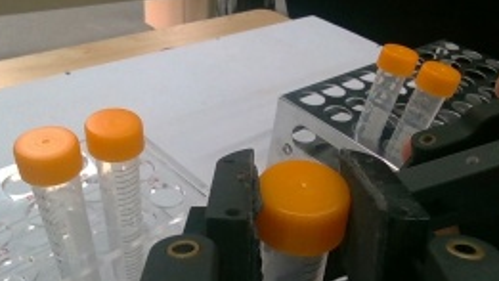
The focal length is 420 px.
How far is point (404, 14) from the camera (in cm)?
115.6
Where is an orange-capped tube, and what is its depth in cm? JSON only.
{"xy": [46, 151], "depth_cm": 13.6}
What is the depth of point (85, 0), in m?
1.499
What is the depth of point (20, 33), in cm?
202.7
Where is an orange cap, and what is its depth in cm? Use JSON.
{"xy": [115, 134], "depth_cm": 14.9}
